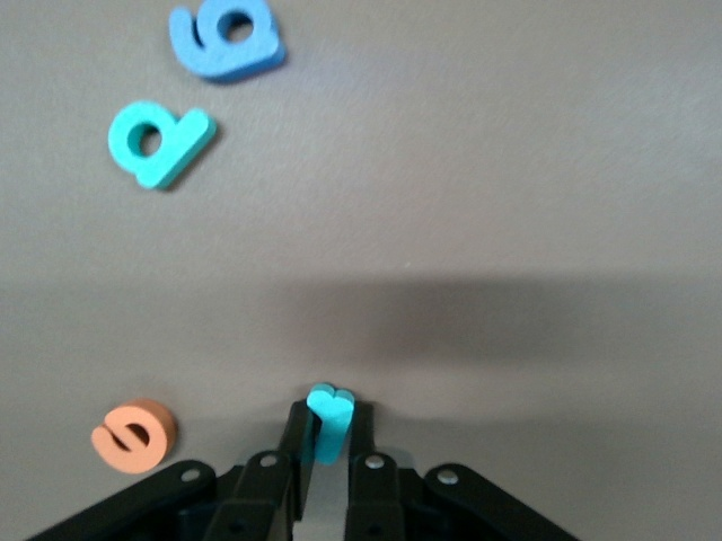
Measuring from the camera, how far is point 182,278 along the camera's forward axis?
15.6 centimetres

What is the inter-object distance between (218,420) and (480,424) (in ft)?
0.318

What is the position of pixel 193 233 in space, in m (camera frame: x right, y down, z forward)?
(-0.060, -0.014, 0.154)

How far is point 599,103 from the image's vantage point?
147 millimetres

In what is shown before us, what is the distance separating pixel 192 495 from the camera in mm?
104

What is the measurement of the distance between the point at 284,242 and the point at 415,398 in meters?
0.074

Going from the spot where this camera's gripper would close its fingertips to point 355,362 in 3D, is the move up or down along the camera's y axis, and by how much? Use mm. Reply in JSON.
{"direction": "up", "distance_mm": 27}

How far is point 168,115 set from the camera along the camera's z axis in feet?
0.466

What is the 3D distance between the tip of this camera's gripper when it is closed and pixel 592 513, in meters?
0.103

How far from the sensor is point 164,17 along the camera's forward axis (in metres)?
0.146

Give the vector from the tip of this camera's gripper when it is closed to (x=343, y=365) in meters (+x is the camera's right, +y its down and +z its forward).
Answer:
(0.003, -0.026, -0.005)

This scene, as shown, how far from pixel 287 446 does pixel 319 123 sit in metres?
0.105

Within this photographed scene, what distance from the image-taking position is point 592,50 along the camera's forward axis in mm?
145

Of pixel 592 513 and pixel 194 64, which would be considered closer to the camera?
pixel 194 64

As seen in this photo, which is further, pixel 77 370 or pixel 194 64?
pixel 77 370

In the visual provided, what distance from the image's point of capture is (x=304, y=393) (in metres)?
0.160

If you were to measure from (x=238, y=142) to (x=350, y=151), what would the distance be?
0.039 metres

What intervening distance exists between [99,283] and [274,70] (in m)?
0.098

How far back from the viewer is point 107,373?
160 mm

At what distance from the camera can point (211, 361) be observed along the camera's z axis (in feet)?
0.522

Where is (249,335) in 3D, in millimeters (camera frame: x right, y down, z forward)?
(-41, 23, 158)

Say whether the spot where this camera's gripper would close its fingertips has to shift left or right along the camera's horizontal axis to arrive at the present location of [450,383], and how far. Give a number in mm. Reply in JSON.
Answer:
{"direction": "right", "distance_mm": 42}

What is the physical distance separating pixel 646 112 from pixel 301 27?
0.395 feet

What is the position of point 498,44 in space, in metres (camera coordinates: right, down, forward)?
(0.045, -0.076, 0.145)
